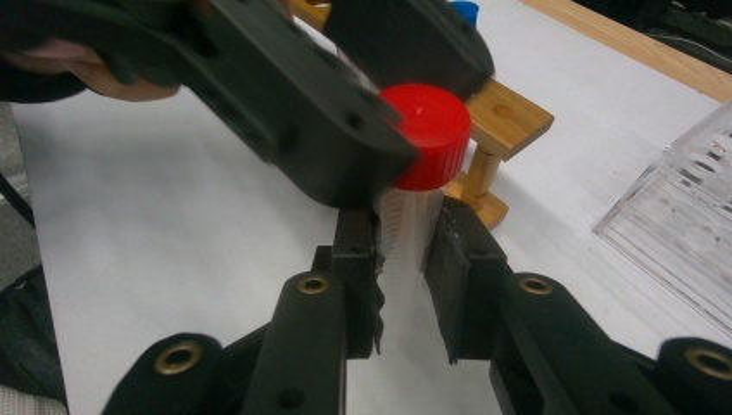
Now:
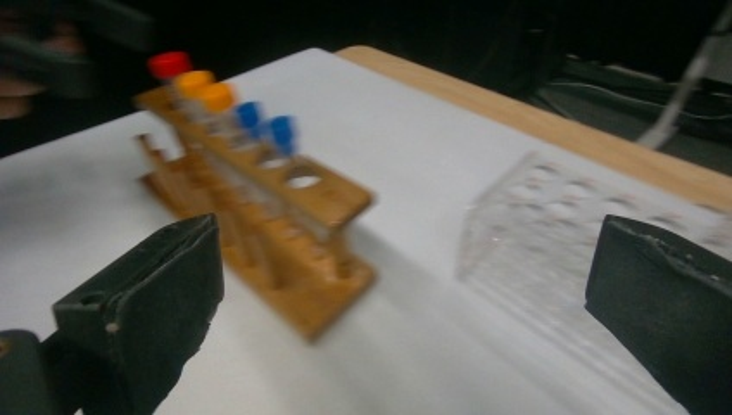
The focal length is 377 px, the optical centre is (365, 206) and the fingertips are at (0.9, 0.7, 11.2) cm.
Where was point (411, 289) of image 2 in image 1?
[540, 235]
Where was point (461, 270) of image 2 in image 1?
[606, 225]
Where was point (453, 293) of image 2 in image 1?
[588, 246]
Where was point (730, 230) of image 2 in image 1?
out of view
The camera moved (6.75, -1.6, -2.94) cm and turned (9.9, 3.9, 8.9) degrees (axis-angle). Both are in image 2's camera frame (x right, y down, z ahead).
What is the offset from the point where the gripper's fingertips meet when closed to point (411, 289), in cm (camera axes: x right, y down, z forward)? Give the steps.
In image 1: (540, 235)
Lens distortion: small
Corrected for the turn = (540, 235) rotated by (-9.9, -3.9, -8.9) degrees = (521, 274)
Disparity in x = 521 - 411 = 110 px
Pixels from centre = 521 - 365 = 156 px
Depth = (focal length * move right - pixels from centre * move ahead) / disparity = (377 * 6.75 - 156 * (-2.94)) / 110 = (2544.75 - (-458.64)) / 110 = 3003.39 / 110 = 27.3 cm
Right of the camera = (x - centre x) * depth / focal length = (411 - 365) * 27.3 / 377 = 3.3 cm
Down from the camera = (y - centre y) * depth / focal length = (289 - 206) * 27.3 / 377 = 6.0 cm
From the fingertips = (right, down, depth) - fingertips = (3.3, 6.0, 27.3) - (0.9, 0.7, 11.2) = (2.4, 5.3, 16.1) cm
Is that point where the fingertips would close? no
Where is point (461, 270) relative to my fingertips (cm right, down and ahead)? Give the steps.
In image 1: (606, 225)
Lens distortion: small
Corrected for the turn = (606, 225) rotated by (-9.9, -3.9, -8.9) degrees = (580, 254)
Disparity in x = 580 - 461 = 119 px
Pixels from centre = 580 - 365 = 215 px
Depth = (focal length * move right - pixels from centre * move ahead) / disparity = (377 * 6.75 - 215 * (-2.94)) / 119 = (2544.75 - (-632.1)) / 119 = 3176.85 / 119 = 26.7 cm
Right of the camera = (x - centre x) * depth / focal length = (461 - 365) * 26.7 / 377 = 6.8 cm
Down from the camera = (y - centre y) * depth / focal length = (270 - 206) * 26.7 / 377 = 4.5 cm
From the fingertips = (right, down, depth) - fingertips = (6.8, 4.5, 26.7) - (0.9, 0.7, 11.2) = (5.9, 3.8, 15.5) cm
Is that point where the fingertips would close? no
